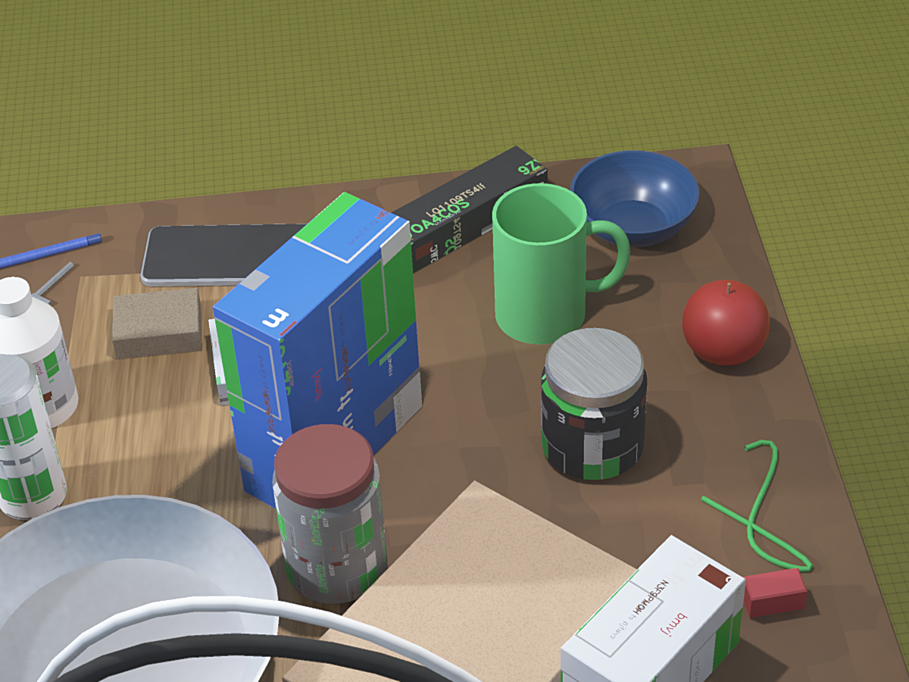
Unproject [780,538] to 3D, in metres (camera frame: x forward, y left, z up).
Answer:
(1.434, -0.243, -0.147)

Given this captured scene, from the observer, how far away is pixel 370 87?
10.243ft

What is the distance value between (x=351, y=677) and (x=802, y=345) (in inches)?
57.74

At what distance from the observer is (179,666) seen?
4.480 feet

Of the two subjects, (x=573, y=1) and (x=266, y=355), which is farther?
(x=573, y=1)

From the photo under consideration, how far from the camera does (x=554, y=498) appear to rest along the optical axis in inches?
57.88

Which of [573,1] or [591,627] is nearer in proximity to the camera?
[591,627]

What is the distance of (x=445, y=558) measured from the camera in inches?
55.06

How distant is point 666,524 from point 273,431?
30.3 cm

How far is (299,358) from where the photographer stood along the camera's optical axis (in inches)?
53.28

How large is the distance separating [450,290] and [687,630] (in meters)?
0.453

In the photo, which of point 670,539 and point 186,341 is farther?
point 186,341

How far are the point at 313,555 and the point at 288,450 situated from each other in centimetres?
7.8

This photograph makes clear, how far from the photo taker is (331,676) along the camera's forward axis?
1328 millimetres

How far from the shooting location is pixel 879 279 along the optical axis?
2.757 metres

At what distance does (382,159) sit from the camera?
2.990 metres

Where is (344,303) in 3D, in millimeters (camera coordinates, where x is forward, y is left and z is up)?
(1374, 79, 27)
